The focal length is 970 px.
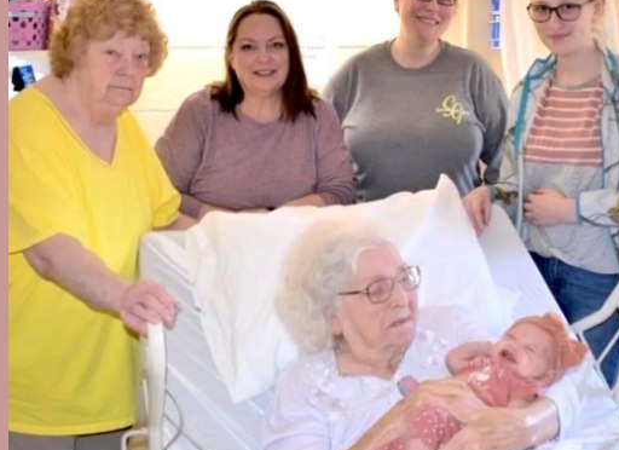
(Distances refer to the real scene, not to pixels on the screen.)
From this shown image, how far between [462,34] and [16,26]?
157cm

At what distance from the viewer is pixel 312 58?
140 inches

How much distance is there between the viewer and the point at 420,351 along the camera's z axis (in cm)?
175

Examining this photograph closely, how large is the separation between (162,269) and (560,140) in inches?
35.4

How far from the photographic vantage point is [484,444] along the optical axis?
4.95 ft

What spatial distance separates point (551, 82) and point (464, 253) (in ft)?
1.47

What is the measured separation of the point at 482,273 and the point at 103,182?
798 mm

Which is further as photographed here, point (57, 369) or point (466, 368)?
point (57, 369)

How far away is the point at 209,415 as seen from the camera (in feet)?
5.83

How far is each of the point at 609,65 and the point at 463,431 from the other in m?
0.95

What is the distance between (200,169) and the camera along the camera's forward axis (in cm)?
245

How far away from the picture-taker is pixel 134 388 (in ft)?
6.85

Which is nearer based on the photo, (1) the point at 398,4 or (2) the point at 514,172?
(2) the point at 514,172

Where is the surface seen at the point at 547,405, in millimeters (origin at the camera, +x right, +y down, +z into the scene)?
(387, 294, 1581)

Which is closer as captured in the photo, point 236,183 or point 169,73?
point 236,183

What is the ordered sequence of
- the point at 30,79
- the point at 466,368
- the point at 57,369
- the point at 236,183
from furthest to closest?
the point at 30,79
the point at 236,183
the point at 57,369
the point at 466,368

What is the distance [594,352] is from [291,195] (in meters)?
0.81

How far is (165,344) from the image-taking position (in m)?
1.65

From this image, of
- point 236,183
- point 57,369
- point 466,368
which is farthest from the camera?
point 236,183

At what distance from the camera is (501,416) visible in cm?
154

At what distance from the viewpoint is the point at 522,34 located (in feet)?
10.5

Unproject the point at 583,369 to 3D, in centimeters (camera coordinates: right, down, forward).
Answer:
(47, 25, 168)

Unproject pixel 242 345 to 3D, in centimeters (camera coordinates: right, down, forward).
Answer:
(-13, 23, 186)
